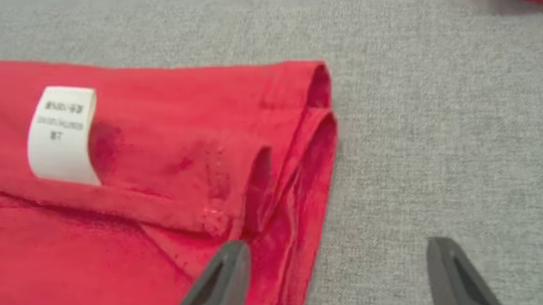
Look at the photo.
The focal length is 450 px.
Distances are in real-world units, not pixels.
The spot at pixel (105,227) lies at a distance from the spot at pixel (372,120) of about 4.1 in.
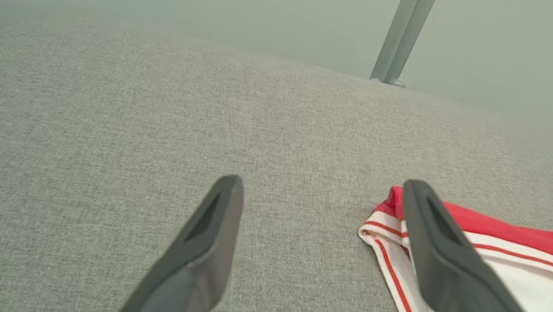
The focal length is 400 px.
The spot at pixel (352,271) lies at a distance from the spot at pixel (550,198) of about 9.0 in.
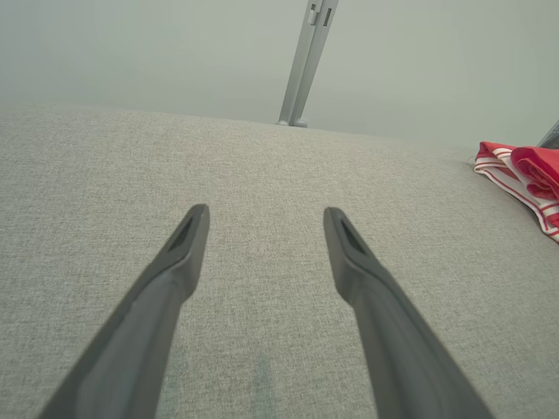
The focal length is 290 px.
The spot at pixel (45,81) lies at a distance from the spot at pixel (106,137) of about 17.3 in.
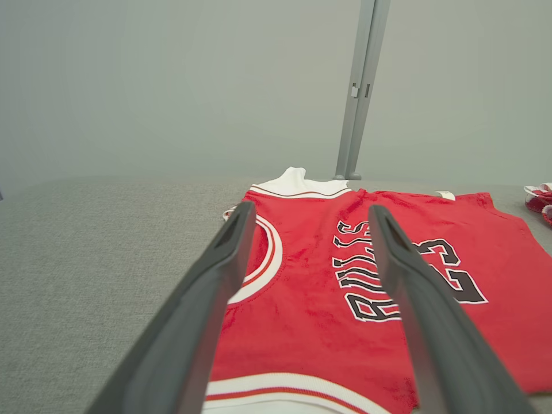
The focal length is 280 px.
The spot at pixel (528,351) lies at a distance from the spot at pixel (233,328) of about 9.7 in.
